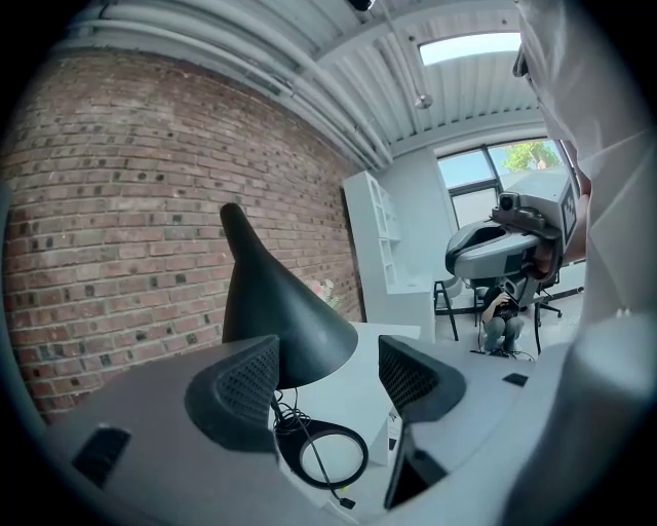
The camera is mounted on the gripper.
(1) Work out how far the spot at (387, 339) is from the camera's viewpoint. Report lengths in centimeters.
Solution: 8 cm
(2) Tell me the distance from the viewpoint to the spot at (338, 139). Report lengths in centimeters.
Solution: 160 cm
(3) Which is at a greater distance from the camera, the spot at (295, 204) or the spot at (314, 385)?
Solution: the spot at (295, 204)
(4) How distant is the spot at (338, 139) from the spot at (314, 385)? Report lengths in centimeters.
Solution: 222 cm
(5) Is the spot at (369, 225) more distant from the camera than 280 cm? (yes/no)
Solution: no
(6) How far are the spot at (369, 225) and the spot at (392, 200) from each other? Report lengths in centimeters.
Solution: 124 cm
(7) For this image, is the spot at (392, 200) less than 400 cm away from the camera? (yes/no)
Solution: yes
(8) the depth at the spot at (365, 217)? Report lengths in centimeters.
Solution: 139 cm
